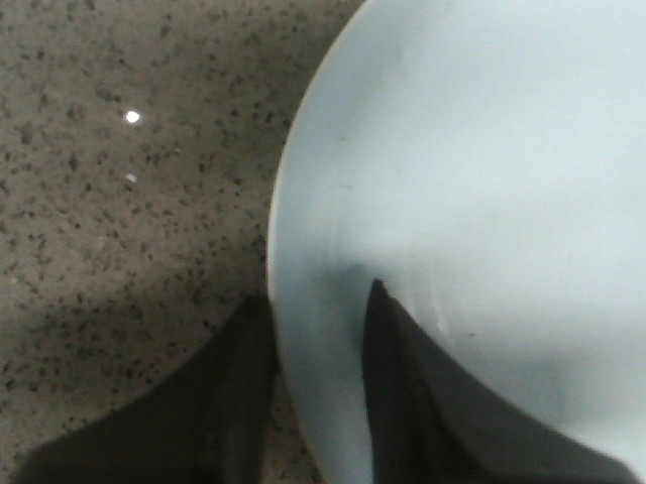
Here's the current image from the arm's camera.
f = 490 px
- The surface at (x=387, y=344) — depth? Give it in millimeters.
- 106 mm
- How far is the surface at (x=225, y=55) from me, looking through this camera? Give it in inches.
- 5 in
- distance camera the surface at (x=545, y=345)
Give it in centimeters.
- 13 cm
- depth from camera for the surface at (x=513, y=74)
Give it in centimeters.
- 13 cm
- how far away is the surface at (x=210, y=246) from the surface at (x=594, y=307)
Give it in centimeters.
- 10 cm
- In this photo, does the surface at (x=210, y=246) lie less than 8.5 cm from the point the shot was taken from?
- no
